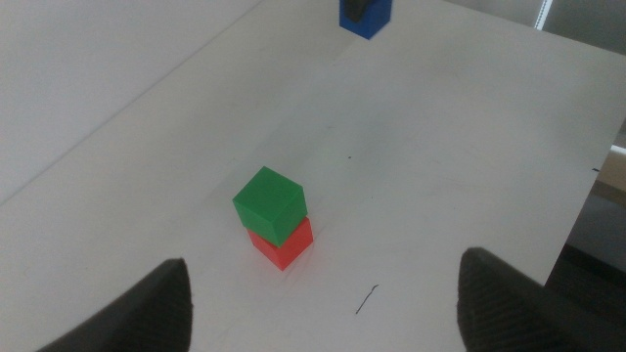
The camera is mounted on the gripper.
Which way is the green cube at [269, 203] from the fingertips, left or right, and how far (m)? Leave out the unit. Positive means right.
-0.045
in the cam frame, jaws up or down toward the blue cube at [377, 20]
up
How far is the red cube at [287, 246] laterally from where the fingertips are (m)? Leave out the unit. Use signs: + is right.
-0.031
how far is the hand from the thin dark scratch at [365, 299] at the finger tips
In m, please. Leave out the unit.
0.367
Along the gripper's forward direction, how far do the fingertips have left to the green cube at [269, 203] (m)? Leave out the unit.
0.282
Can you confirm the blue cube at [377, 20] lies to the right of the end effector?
yes
